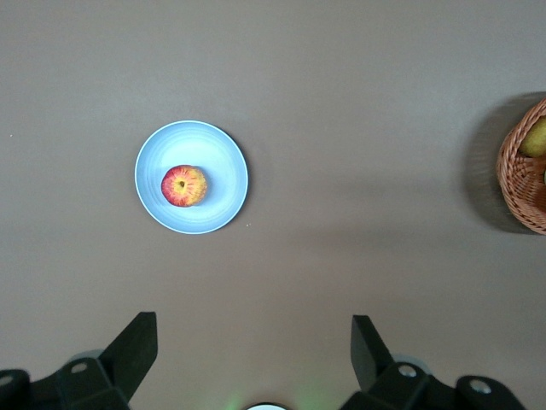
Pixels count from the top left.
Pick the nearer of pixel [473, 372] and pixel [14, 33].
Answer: Pixel [14, 33]
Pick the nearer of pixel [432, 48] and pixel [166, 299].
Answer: Pixel [432, 48]
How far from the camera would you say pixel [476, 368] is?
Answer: About 25.8 inches
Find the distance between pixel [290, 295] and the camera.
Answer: About 25.1 inches
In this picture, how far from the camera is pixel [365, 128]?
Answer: About 22.7 inches
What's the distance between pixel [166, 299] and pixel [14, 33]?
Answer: About 21.0 inches
